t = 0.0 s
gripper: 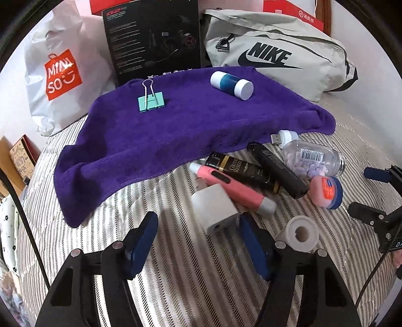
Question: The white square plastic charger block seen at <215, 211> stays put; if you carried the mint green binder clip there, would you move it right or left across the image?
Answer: right

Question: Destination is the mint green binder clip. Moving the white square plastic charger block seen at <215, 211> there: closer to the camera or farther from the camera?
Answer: farther

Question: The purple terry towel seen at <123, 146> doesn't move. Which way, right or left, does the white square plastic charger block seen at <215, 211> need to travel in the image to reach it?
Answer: left

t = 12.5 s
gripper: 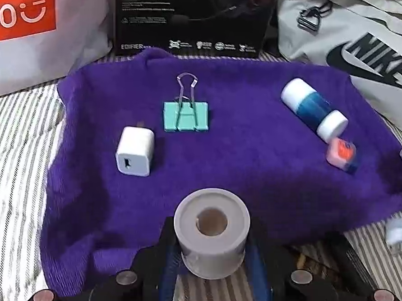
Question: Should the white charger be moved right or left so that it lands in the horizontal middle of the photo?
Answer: right

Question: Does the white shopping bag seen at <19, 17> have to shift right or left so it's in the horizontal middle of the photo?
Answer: right

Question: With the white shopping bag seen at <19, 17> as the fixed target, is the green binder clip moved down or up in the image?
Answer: up

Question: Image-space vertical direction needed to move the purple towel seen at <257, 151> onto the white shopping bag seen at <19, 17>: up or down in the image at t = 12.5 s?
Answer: up

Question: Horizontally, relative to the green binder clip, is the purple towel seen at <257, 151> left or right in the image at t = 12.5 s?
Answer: right

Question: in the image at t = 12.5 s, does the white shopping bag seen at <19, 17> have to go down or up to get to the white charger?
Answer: down

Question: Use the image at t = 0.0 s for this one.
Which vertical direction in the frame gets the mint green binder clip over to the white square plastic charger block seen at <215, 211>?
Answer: down

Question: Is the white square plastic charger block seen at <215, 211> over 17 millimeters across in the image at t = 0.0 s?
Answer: Yes.

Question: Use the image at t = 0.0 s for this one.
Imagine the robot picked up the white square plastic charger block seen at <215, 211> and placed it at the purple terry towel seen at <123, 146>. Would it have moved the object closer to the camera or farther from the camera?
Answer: farther

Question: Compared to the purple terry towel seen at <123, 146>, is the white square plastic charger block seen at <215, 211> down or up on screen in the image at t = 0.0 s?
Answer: down

